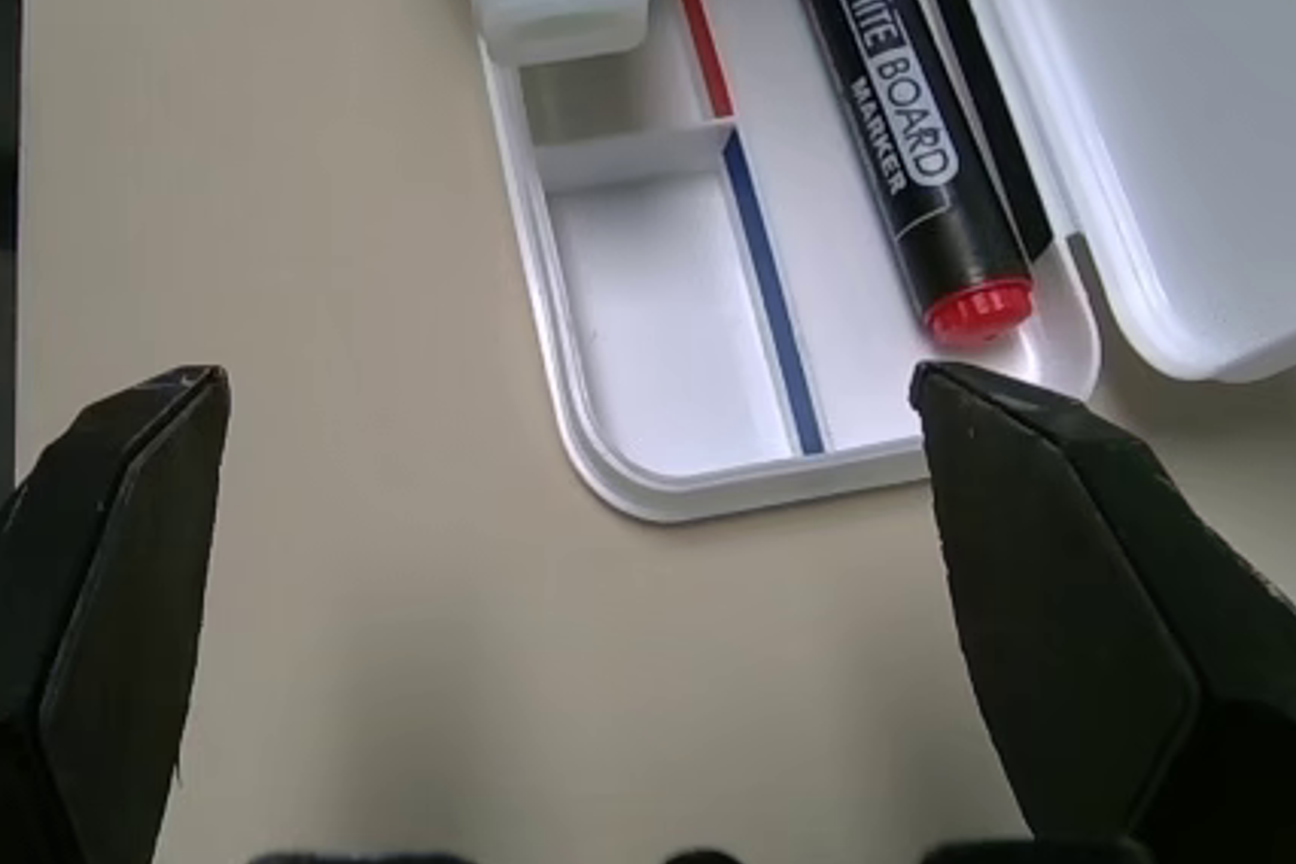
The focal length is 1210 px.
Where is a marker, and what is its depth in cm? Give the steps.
Pixel: (959, 250)
Opposite edges: (831, 65), (930, 26)
Size in the image = √((930 − 831)² + (65 − 26)²) = 106 px
Actual size ≈ 1.8 cm
Depth = focal length × actual size / size in the image = 1210 × 1.8 / 106 = 20.5 cm
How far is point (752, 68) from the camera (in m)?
0.22
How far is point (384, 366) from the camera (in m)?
0.20
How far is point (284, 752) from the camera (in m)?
0.18
